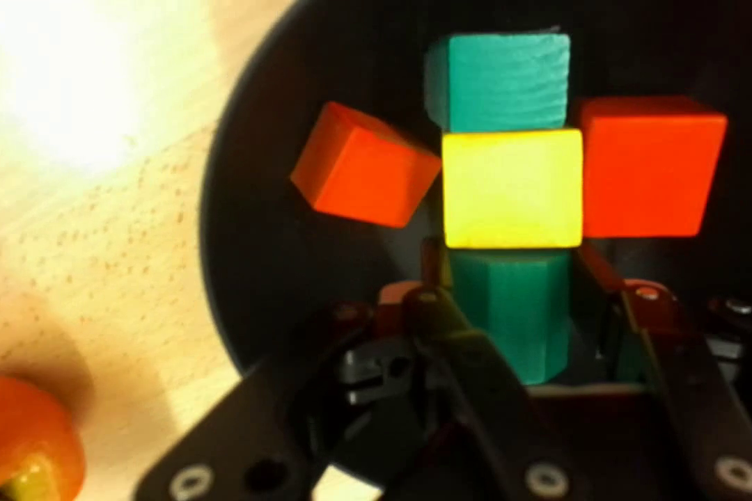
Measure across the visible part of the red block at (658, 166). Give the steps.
Actual span ≈ 3.7 cm
Opposite edges: (583, 167), (716, 166)
Span in pixels = √((716 - 583)² + (167 - 166)²) = 133 px
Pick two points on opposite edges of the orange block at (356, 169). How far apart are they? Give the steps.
Actual span ≈ 3.9 cm
Opposite edges: (306, 145), (421, 200)
Span in pixels = √((421 - 306)² + (200 - 145)²) = 127 px
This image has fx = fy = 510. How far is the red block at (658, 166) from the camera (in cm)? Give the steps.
Distance from the camera = focal length × actual span / span in pixels = 510 × 3.7 / 133 = 14.2 cm
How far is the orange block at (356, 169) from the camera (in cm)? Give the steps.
Distance from the camera = focal length × actual span / span in pixels = 510 × 3.9 / 127 = 15.7 cm
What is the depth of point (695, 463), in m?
0.07
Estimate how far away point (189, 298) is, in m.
0.21
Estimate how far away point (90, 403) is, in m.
0.23
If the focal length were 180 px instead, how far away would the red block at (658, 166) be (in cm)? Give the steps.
Distance from the camera = focal length × actual span / span in pixels = 180 × 3.7 / 133 = 5.0 cm
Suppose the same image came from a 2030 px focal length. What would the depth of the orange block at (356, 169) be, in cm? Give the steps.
Distance from the camera = focal length × actual span / span in pixels = 2030 × 3.9 / 127 = 62.3 cm
